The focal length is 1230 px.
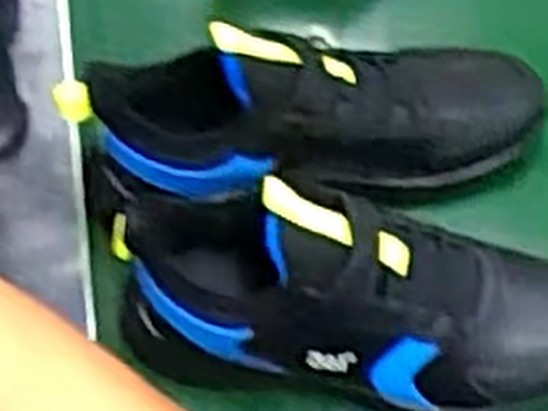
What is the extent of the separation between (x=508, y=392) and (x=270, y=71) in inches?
9.04

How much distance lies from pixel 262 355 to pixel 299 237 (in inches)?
3.29

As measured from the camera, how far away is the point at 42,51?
845 mm

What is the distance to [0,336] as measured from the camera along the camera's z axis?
39.1 cm

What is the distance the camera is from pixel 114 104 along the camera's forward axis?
719 millimetres

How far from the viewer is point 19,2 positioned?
851 mm

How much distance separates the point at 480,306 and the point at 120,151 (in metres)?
0.23

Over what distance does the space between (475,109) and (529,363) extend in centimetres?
16.9

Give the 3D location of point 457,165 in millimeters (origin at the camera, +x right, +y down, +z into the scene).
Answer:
(115, -25, 765)

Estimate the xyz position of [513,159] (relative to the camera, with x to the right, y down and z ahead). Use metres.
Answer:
(0.153, -0.030, 0.779)

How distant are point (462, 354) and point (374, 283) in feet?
0.23

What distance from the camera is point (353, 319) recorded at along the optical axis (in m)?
0.66

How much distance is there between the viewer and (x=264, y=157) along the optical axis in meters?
0.72

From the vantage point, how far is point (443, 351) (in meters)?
0.69

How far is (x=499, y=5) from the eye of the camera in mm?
894

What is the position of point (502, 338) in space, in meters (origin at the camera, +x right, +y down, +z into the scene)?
(0.129, 0.075, 0.684)

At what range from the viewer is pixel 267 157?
71.7cm
